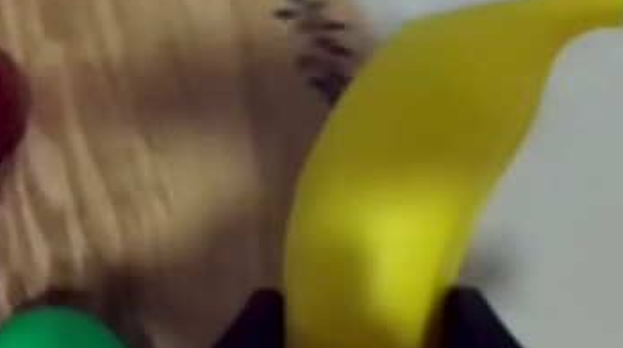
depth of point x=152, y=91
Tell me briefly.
The depth is 27.3 cm.
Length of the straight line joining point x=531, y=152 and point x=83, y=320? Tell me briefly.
They're about 19.9 cm apart.
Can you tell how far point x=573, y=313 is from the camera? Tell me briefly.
That's 29.5 cm.
